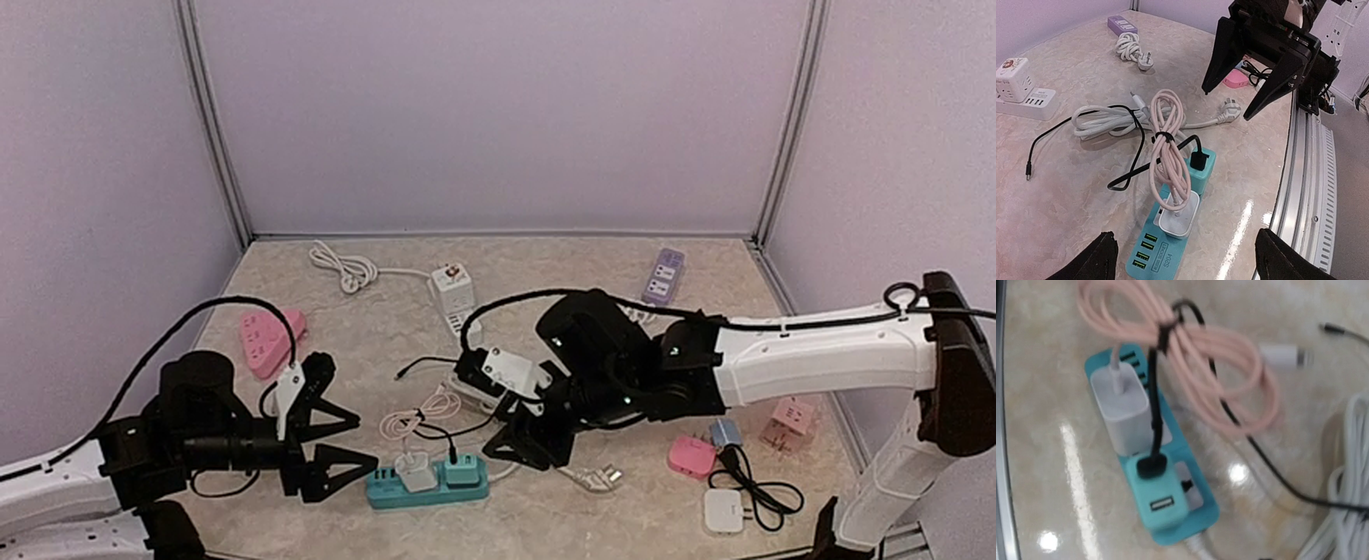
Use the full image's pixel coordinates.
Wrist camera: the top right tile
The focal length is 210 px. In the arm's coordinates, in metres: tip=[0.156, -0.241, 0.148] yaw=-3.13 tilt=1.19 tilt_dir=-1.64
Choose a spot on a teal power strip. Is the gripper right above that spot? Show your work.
Teal power strip: at (1149, 256)
Going straight down, the gripper lands at: (1163, 265)
Gap right in the picture ≈ -0.014 m
Gap up in the picture ≈ 0.008 m
Picture right, in the arm's axes = (cos(yaw), sin(yaw)) = (cos(-3.13), sin(-3.13)) = (-1.000, -0.012)
Picture up, in the arm's axes = (-sin(yaw), cos(yaw)) = (0.012, -1.000)
Move = gap right × picture right + gap up × picture up = -0.014 × (-1.000, -0.012) + 0.008 × (0.012, -1.000) = (0.014, -0.008) m
Goal = tip + move = (0.156, -0.241) + (0.014, -0.008) = (0.170, -0.249) m
Length of the move = √(0.014² + (-0.008)²) = 0.016 m
Lined up (within 0.02 m)? 0.016 < 0.02, so yes
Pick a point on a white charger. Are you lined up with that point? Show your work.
White charger: at (1179, 218)
Going straight down, the gripper lands at: (1163, 265)
Gap right in the picture ≈ 0.008 m
Gap up in the picture ≈ 0.035 m
Picture right, in the arm's axes = (cos(yaw), sin(yaw)) = (cos(-3.13), sin(-3.13)) = (-1.000, -0.012)
Picture up, in the arm's axes = (-sin(yaw), cos(yaw)) = (0.012, -1.000)
Move = gap right × picture right + gap up × picture up = 0.008 × (-1.000, -0.012) + 0.035 × (0.012, -1.000) = (-0.008, -0.035) m
Goal = tip + move = (0.156, -0.241) + (-0.008, -0.035) = (0.148, -0.276) m
Length of the move = √((-0.008)² + (-0.035)²) = 0.036 m
Lined up (within 0.02 m)? 0.036 ≥ 0.02, so no
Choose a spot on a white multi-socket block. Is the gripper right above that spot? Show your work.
White multi-socket block: at (1020, 94)
Going straight down, the gripper lands at: (1163, 265)
Gap right in the picture ≈ -0.257 m
Gap up in the picture ≈ 0.208 m
Picture right, in the arm's axes = (cos(yaw), sin(yaw)) = (cos(-3.13), sin(-3.13)) = (-1.000, -0.012)
Picture up, in the arm's axes = (-sin(yaw), cos(yaw)) = (0.012, -1.000)
Move = gap right × picture right + gap up × picture up = -0.257 × (-1.000, -0.012) + 0.208 × (0.012, -1.000) = (0.259, -0.205) m
Goal = tip + move = (0.156, -0.241) + (0.259, -0.205) = (0.415, -0.446) m
Length of the move = √(0.259² + (-0.205)²) = 0.330 m
Lined up (within 0.02 m)? 0.330 ≥ 0.02, so no
